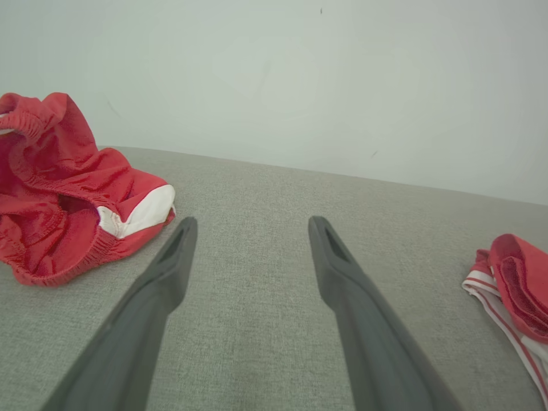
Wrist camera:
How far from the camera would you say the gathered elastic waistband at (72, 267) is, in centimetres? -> 18.9 centimetres from the camera.
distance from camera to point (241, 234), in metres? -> Around 0.281 metres.
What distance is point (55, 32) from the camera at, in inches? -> Looks like 19.8 inches.
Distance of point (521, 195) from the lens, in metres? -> 0.714 metres or so.
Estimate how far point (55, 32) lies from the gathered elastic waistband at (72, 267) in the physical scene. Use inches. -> I get 22.5 inches.
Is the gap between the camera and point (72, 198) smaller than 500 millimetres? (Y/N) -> Y.
